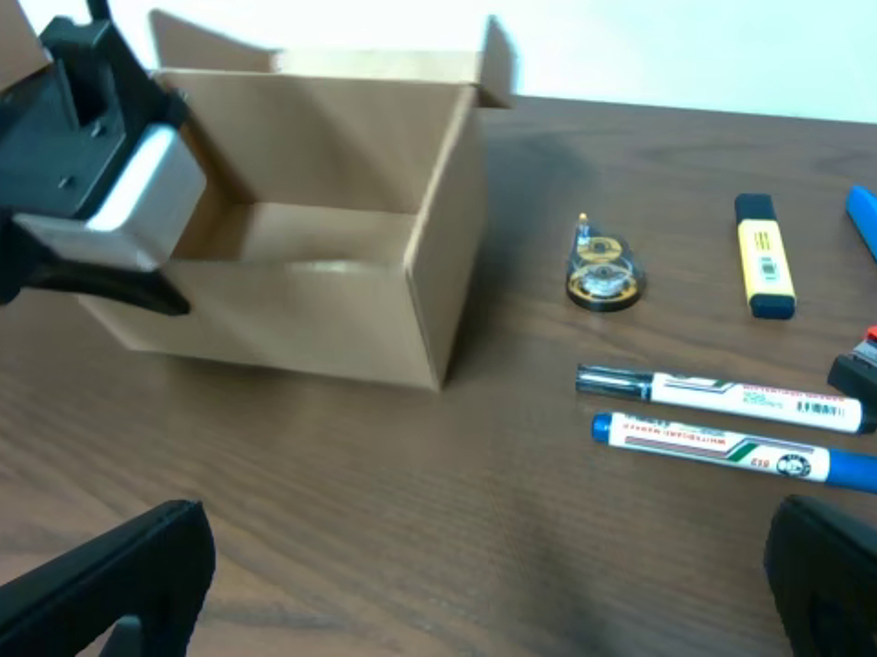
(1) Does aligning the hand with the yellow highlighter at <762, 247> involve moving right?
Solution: yep
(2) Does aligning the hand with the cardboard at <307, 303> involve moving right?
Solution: nope
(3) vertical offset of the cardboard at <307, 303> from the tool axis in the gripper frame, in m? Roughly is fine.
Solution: down 0.03 meters
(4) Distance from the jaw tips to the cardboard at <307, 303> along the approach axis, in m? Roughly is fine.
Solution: 0.17 meters
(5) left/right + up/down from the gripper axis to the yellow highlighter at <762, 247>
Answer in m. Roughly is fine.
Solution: right 0.17 meters, then down 0.04 meters
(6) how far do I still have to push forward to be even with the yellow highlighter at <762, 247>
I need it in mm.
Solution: 284 millimeters
